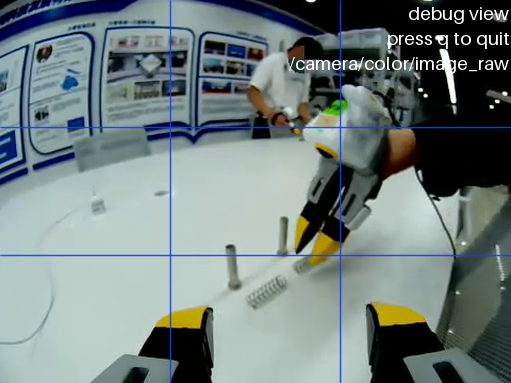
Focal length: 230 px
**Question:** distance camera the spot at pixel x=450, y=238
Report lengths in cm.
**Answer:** Roughly 31 centimetres from the viewpoint.

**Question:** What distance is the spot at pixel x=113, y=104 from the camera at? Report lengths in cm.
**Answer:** Roughly 169 centimetres.

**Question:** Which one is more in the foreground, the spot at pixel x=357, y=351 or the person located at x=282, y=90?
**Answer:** I'd say the spot at pixel x=357, y=351.

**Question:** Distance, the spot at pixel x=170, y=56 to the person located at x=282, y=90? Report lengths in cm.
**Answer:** About 134 centimetres, straight-line.

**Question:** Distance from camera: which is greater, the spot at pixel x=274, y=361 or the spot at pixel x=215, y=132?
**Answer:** I'd go with the spot at pixel x=215, y=132.

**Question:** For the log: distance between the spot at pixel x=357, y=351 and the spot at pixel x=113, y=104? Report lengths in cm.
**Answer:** About 231 centimetres, straight-line.

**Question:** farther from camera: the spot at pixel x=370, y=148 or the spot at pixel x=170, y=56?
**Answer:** It would be the spot at pixel x=170, y=56.

